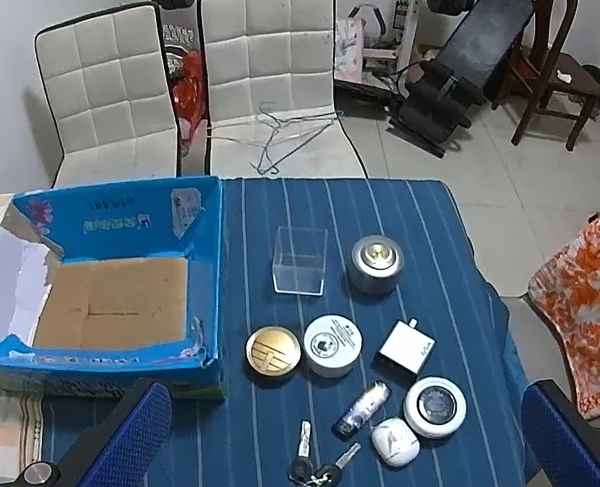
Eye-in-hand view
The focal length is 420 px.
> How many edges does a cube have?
A cube has 12 edges.
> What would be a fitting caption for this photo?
Small household items and an open blue box on a striped blue tablecloth.
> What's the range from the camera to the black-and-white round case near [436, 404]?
Around 43.1 centimetres.
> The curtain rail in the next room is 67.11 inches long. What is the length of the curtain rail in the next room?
67.11 inches
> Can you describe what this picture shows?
A table with a blue striped cloth holds an open cardboard box, a clear container, round tins, keys and other small items, with pale padded chairs behind it.
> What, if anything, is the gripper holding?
The gripper isn't holding anything; its jaws are open and apart.
